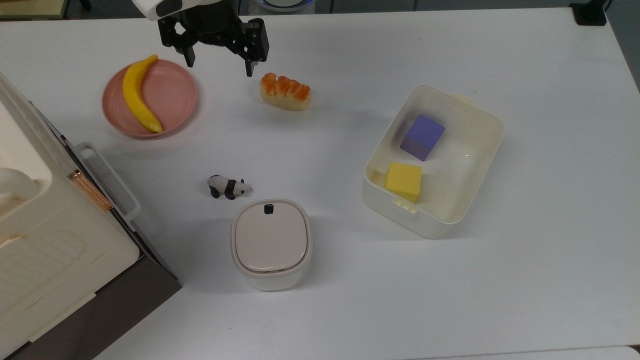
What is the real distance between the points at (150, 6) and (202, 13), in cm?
7.0
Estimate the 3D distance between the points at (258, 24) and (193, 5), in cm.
9.6
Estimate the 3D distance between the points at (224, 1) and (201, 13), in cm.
3.2
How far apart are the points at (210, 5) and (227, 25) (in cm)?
4.4
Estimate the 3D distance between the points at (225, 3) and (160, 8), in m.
0.083
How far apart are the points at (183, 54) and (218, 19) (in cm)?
13.8
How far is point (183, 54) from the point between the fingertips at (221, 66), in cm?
5.8
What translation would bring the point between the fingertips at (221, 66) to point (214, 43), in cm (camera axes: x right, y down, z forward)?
0.5, -1.6, -6.4
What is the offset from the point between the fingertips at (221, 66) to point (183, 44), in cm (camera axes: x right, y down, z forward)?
-4.2, -1.7, -5.3
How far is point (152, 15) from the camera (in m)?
0.503
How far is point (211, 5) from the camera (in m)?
0.541
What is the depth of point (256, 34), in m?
0.601
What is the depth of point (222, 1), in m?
0.544
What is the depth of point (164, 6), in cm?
50.3
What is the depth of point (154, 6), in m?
0.495
